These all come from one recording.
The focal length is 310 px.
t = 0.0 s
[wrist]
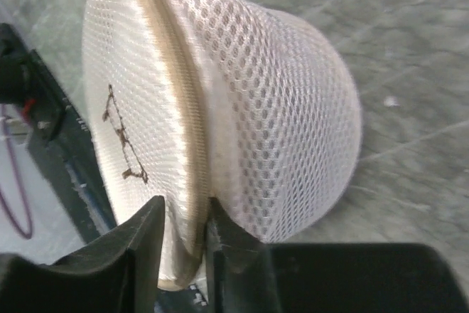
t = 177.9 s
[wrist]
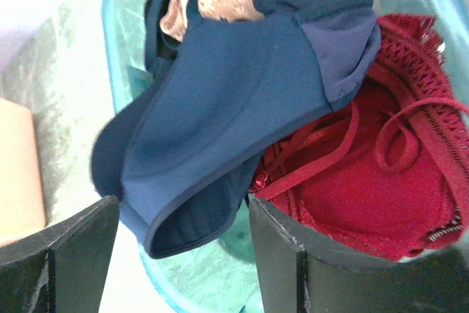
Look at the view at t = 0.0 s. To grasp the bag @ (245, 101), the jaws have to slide right.
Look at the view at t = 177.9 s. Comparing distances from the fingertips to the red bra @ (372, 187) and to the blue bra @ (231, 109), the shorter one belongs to the blue bra.
